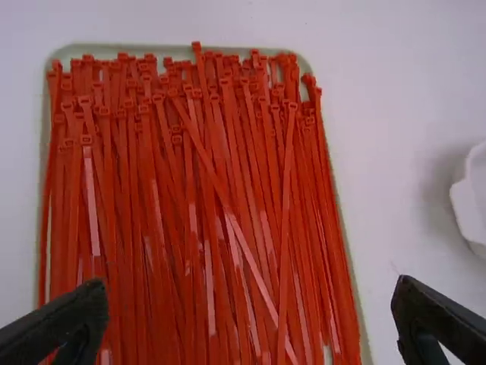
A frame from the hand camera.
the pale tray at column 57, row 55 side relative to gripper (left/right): left
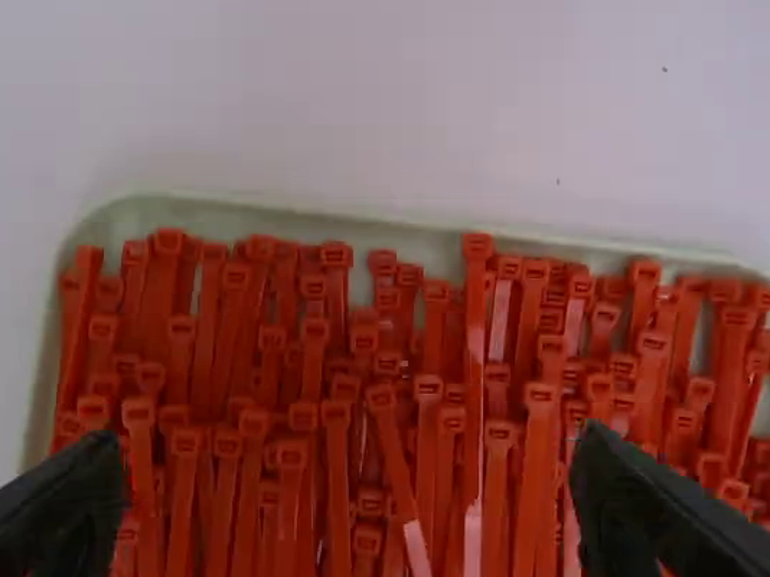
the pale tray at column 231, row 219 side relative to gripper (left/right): left
